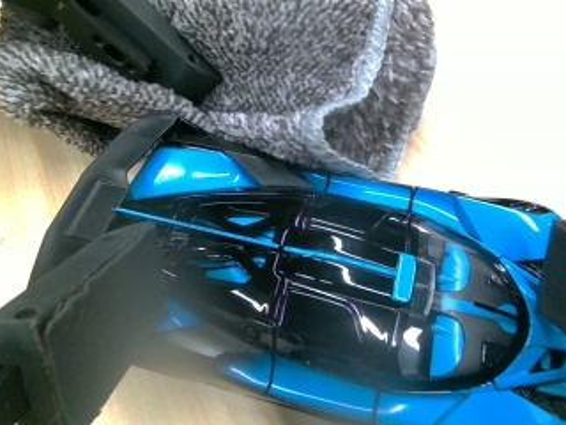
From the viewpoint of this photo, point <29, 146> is 16.5 cm away.
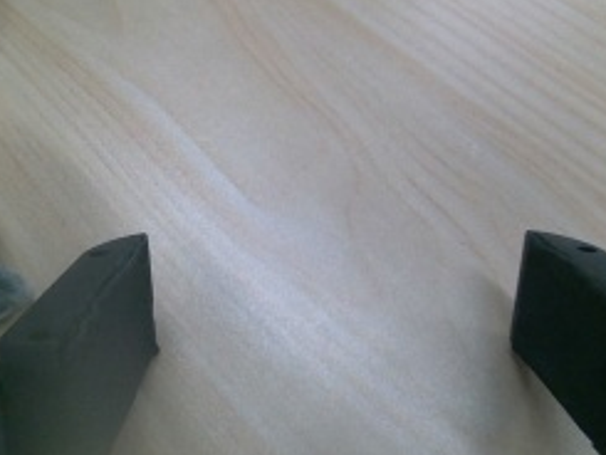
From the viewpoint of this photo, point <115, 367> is 7.3 cm away.
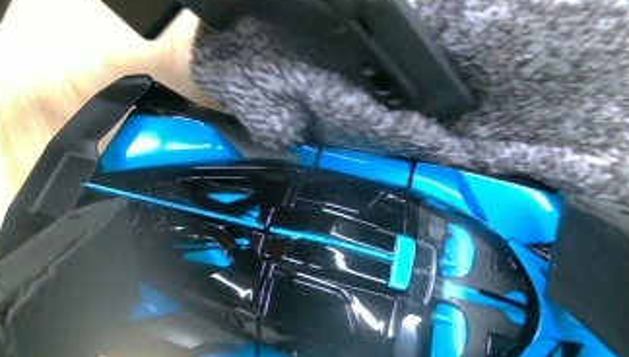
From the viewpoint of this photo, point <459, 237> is 9.9 cm away.
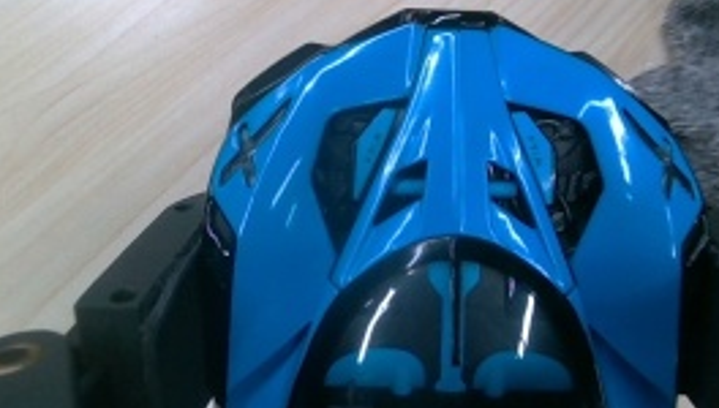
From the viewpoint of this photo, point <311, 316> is 7.0 cm away.
